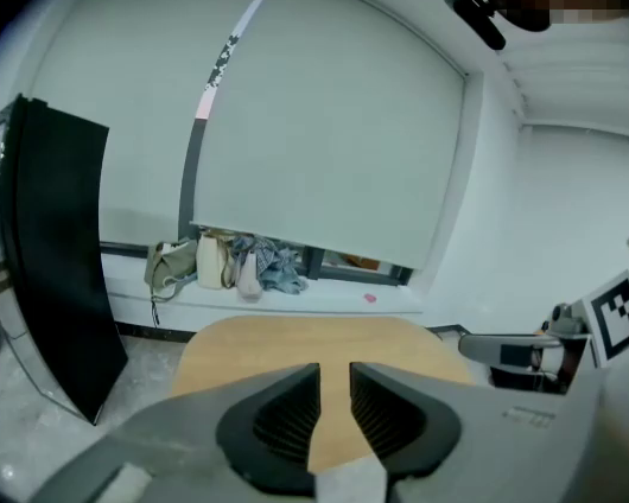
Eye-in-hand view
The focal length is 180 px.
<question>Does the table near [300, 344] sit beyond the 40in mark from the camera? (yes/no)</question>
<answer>no</answer>
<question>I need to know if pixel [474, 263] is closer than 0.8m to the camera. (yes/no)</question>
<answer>no</answer>
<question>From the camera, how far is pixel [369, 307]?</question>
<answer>Depth: 1065mm.</answer>
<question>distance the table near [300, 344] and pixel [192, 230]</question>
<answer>~942mm</answer>
